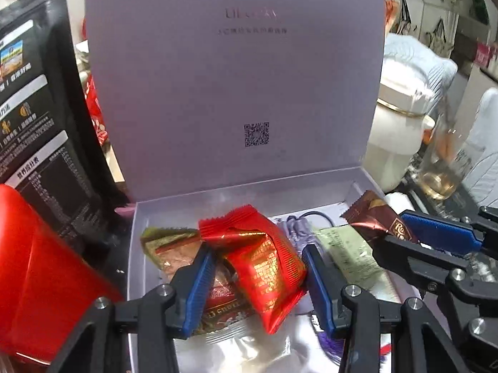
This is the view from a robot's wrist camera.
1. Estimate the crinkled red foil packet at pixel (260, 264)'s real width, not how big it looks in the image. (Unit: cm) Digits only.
3.0
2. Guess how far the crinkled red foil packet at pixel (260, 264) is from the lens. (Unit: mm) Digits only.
95
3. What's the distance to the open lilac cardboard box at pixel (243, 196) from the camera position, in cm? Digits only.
19.5
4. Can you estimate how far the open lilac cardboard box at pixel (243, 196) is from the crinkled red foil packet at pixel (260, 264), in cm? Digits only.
10.5
